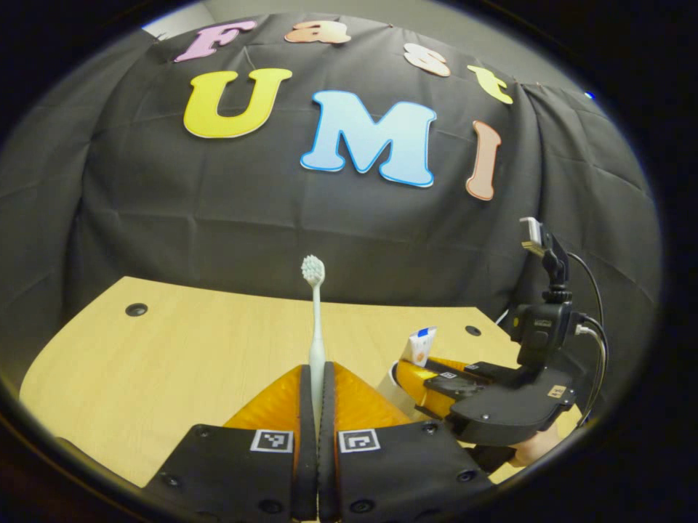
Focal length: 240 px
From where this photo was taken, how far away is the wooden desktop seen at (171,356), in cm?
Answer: 29.4 cm
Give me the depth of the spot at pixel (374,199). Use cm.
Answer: 65.1 cm
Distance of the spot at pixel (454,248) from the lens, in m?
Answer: 0.760 m
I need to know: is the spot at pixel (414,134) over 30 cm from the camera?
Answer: Yes
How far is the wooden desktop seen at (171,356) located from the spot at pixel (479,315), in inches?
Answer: 34.9 in
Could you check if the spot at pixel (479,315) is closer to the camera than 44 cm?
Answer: No
